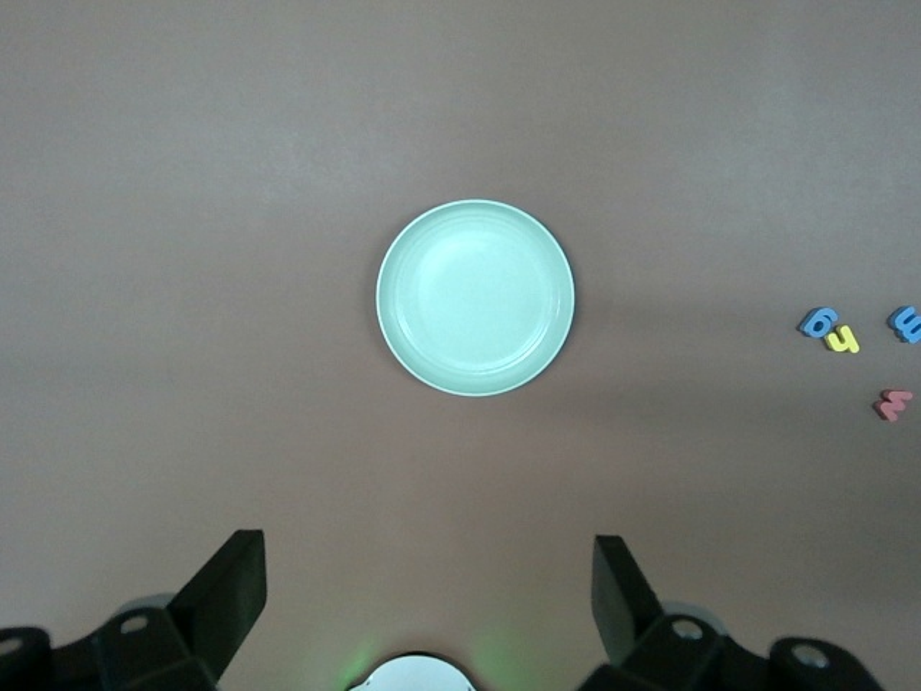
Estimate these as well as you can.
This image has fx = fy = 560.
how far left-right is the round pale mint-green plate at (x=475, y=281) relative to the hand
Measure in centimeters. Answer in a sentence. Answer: The TCP must translate sideways to align with the round pale mint-green plate at (x=475, y=281), by 2.0 cm to the right.
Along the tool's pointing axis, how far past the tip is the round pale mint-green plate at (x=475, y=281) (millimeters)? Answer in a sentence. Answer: To be level with the round pale mint-green plate at (x=475, y=281), the gripper must still advance 426 mm.
